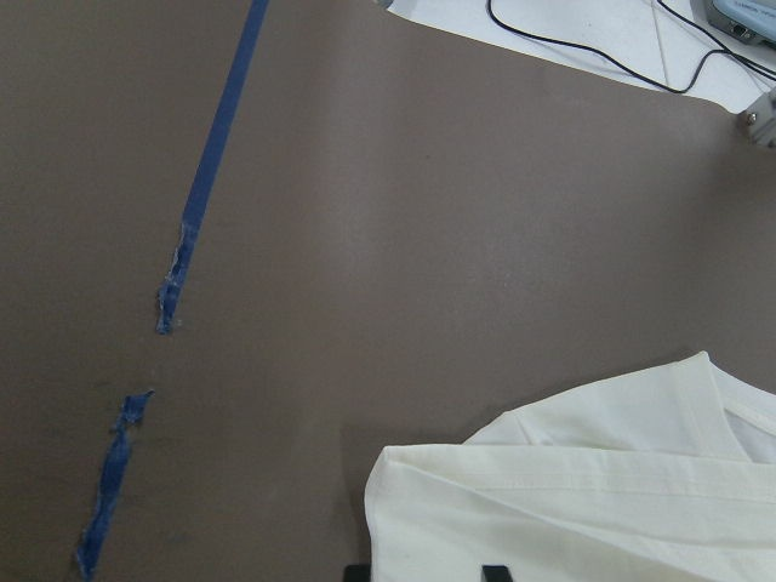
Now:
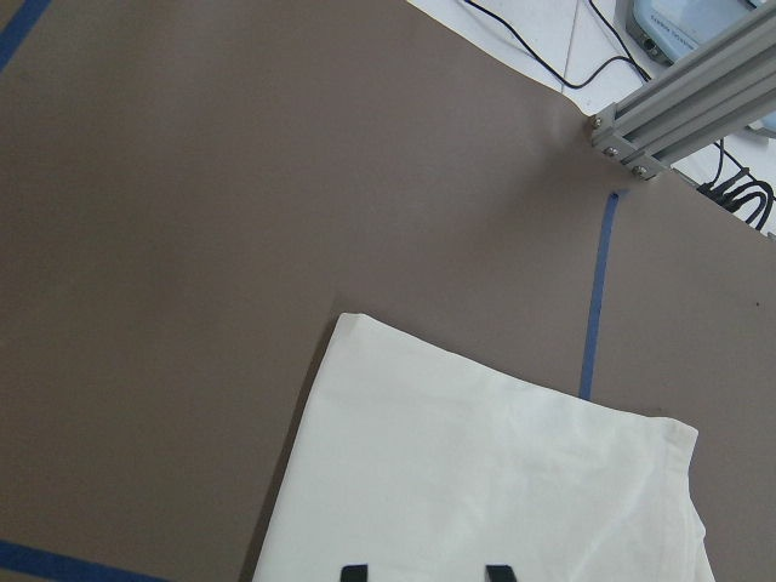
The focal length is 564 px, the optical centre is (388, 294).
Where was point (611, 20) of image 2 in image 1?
[692, 17]
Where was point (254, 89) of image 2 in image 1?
[422, 177]
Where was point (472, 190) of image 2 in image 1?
[656, 219]
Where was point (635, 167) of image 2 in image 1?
out of view
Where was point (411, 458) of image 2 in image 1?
[707, 529]
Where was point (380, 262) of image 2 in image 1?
[596, 318]
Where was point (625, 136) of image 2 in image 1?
out of view
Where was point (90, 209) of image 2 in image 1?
[315, 335]
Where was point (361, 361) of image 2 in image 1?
[618, 431]
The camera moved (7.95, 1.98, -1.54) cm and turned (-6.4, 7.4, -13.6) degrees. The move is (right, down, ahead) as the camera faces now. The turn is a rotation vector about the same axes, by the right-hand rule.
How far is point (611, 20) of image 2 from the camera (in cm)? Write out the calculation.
Same point in image 1: (692, 17)
Lens distortion: small
Without the rotation = (692, 17) rotated by (6.4, -7.4, 13.6) degrees = (679, 29)
Parallax in x = 679 - 611 = 68 px
Pixels from centre = 679 - 388 = 291 px
Depth = (focal length × move right - pixels from centre × move ahead) / parallax = (564 × 7.95 - 291 × (-1.54)) / 68 = (4483.8 - (-448.14)) / 68 = 4931.94 / 68 = 72.5 cm
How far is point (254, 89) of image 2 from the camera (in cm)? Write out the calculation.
Same point in image 1: (422, 177)
Lens distortion: small
Without the rotation = (422, 177) rotated by (6.4, -7.4, 13.6) degrees = (385, 113)
Parallax in x = 385 - 254 = 131 px
Pixels from centre = 385 - 388 = -3 px
Depth = (focal length × move right - pixels from centre × move ahead) / parallax = (564 × 7.95 - (-3) × (-1.54)) / 131 = (4483.8 - 4.62) / 131 = 4479.18 / 131 = 34.2 cm
